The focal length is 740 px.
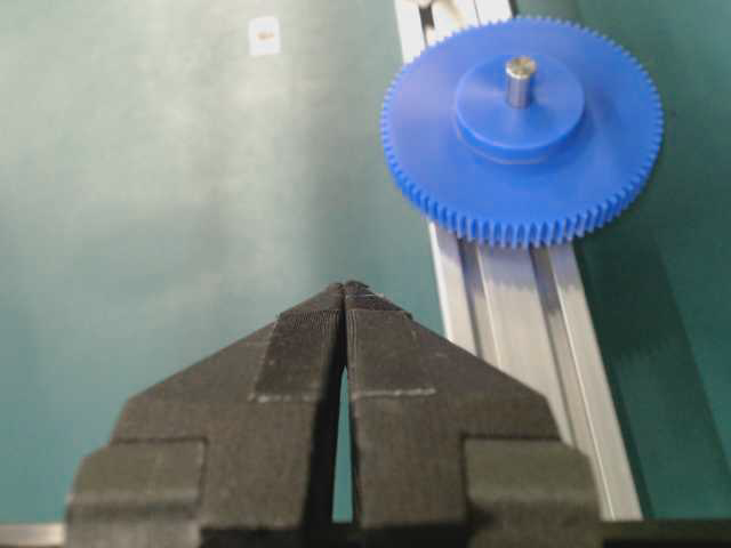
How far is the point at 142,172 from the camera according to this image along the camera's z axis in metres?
0.402

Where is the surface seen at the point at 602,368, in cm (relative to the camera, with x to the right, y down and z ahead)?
(9.9, 3.4, 30.5)

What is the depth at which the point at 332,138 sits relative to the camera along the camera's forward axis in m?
0.395

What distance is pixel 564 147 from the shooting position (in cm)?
30.1

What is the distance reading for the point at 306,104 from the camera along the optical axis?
409 mm

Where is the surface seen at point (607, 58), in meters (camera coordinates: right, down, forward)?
(0.106, -0.098, 0.321)

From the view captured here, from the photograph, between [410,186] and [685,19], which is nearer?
[410,186]

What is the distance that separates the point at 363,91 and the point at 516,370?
18.3cm

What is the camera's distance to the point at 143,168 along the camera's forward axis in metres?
0.404

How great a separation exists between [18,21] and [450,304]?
0.352 m

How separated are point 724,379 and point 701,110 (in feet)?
0.470

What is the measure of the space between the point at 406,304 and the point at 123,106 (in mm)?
211

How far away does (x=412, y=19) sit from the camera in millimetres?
404

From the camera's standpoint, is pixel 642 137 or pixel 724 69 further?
pixel 724 69

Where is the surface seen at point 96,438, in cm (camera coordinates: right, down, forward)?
(-11.8, 6.9, 33.2)

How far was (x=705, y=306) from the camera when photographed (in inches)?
12.70

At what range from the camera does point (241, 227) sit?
37.6cm

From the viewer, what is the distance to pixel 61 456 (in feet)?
1.086

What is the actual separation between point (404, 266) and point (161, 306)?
0.119 meters

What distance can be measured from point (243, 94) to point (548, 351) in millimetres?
226
